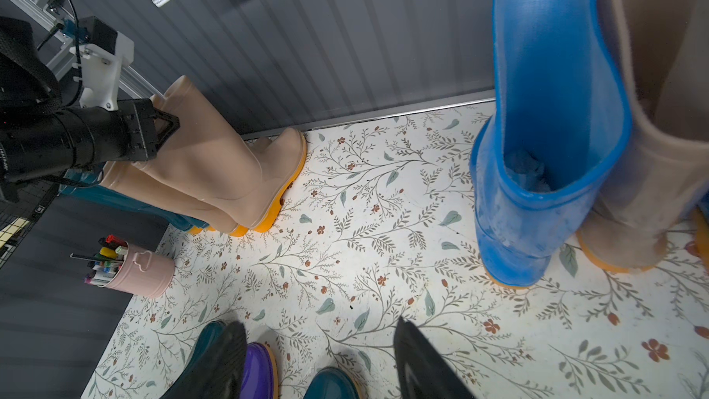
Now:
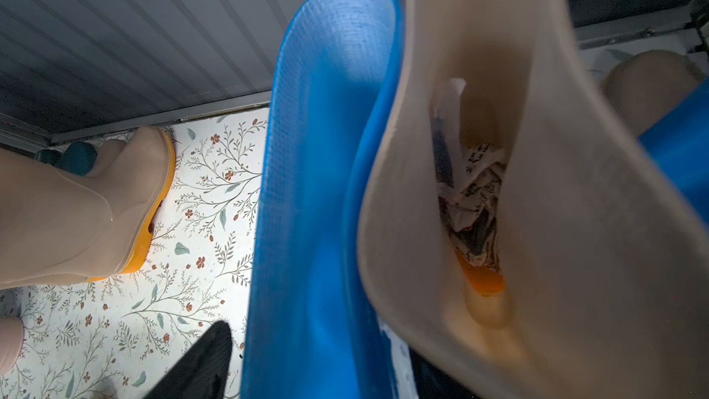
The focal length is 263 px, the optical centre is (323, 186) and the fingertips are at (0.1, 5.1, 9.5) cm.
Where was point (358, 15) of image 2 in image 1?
out of view
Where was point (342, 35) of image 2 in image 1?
out of view
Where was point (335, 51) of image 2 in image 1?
[515, 7]
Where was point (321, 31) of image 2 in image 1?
out of view
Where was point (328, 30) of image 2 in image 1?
out of view
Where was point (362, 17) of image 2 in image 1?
out of view
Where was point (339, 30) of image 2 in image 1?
out of view
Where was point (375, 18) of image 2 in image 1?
out of view
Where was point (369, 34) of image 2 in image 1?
out of view
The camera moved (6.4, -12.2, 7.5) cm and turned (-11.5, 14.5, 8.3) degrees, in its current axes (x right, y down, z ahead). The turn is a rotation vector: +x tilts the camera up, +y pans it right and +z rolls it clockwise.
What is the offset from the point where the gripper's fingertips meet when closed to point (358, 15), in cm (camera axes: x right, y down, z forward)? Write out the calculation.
Match in image 1: out of view, so can't triangulate
Depth by eye ≈ 10.1 cm
Right of the camera ≈ 1.4 cm
Down from the camera ≈ -6.1 cm
From the fingertips = (right, down, depth) − fingertips = (1.4, -6.1, 10.1) − (0.1, 5.1, 9.5) = (1.3, -11.2, 0.6) cm
Between the fingers? no
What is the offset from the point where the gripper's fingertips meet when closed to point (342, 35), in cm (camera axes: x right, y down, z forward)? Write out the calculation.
Match in image 1: out of view, so can't triangulate
Depth by eye ≈ 10.6 cm
Right of the camera ≈ 0.8 cm
Down from the camera ≈ -5.7 cm
From the fingertips = (right, down, depth) − fingertips = (0.8, -5.7, 10.6) − (0.1, 5.1, 9.5) = (0.7, -10.8, 1.1) cm
Between the fingers? no
